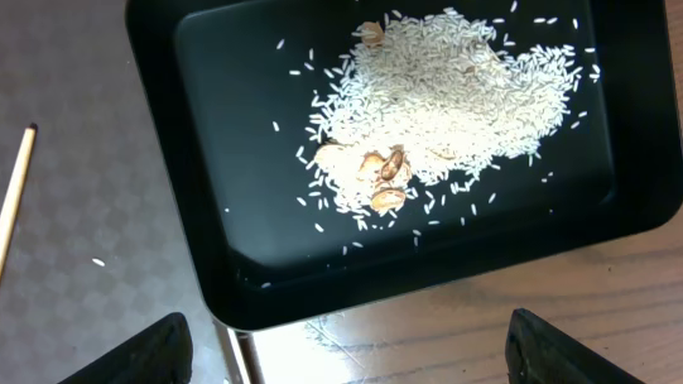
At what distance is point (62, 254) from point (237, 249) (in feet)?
0.337

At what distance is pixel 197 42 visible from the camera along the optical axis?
235mm

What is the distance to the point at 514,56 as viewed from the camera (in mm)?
250

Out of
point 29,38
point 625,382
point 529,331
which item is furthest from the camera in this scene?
point 29,38

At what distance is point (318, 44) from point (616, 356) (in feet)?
0.948

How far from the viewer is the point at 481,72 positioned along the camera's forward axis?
248 mm

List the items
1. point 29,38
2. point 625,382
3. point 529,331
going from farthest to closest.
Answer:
point 29,38 → point 529,331 → point 625,382

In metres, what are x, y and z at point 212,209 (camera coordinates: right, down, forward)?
(-0.075, 0.010, 0.240)

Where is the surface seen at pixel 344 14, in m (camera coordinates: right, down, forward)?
(0.002, -0.104, 0.240)

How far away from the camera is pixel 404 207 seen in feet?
0.834

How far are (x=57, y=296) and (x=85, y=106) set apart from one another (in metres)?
0.114

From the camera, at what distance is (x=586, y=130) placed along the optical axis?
0.852 feet

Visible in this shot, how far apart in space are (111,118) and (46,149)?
0.042m

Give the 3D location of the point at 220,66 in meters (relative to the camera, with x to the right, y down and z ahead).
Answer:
(-0.070, -0.073, 0.237)

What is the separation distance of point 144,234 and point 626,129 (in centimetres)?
30.2

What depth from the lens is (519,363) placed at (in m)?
0.089

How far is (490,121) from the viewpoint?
0.251m

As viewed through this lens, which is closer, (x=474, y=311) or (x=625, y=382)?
(x=625, y=382)

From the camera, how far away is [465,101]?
248 mm

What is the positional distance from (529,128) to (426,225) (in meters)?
0.088

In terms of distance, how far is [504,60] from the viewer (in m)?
0.249

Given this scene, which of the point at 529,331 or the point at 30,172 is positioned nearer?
the point at 529,331

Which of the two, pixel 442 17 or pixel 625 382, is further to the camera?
pixel 442 17
